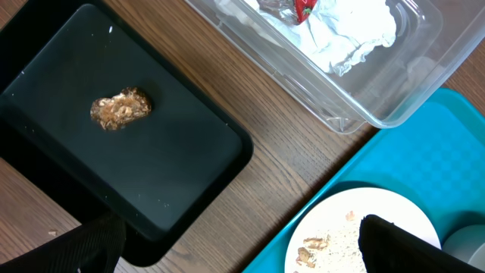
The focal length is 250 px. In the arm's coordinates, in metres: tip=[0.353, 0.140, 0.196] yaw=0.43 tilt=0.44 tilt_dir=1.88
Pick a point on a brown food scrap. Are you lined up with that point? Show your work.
Brown food scrap: pixel (115, 111)
Spot straight below the gripper: (232, 161)
Gap right in the picture ≈ -0.131 m
Gap up in the picture ≈ 0.058 m
Picture right, in the arm's axes = (cos(yaw), sin(yaw)) = (cos(0.43), sin(0.43)) = (0.909, 0.417)
Picture up, in the arm's axes = (-sin(yaw), cos(yaw)) = (-0.417, 0.909)
Move = gap right · picture right + gap up · picture up = -0.131 · (0.909, 0.417) + 0.058 · (-0.417, 0.909) = (-0.143, -0.002) m
Goal = tip + move = (0.353, 0.140) + (-0.143, -0.002) = (0.210, 0.138) m
Length of the move = √((-0.143)² + (-0.002)²) = 0.143 m
Lined up (within 0.02 m)? 0.143 ≥ 0.02, so no
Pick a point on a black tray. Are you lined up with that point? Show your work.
Black tray: pixel (150, 171)
Spot straight below the gripper: (232, 161)
Gap right in the picture ≈ -0.099 m
Gap up in the picture ≈ -0.012 m
Picture right, in the arm's axes = (cos(yaw), sin(yaw)) = (cos(0.43), sin(0.43)) = (0.909, 0.417)
Picture up, in the arm's axes = (-sin(yaw), cos(yaw)) = (-0.417, 0.909)
Move = gap right · picture right + gap up · picture up = -0.099 · (0.909, 0.417) + (-0.012) · (-0.417, 0.909) = (-0.085, -0.052) m
Goal = tip + move = (0.353, 0.140) + (-0.085, -0.052) = (0.268, 0.088) m
Length of the move = √((-0.085)² + (-0.052)²) = 0.100 m
Lined up (within 0.02 m)? 0.100 ≥ 0.02, so no
